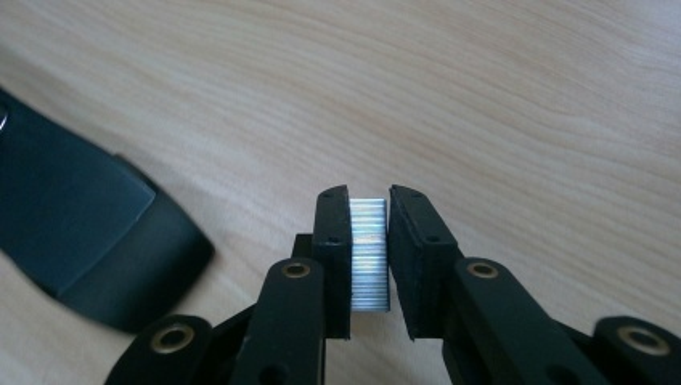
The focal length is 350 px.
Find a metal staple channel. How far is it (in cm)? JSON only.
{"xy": [367, 209], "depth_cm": 10.7}
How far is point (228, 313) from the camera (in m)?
0.123
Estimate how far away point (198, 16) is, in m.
0.188
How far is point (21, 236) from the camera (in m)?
0.120
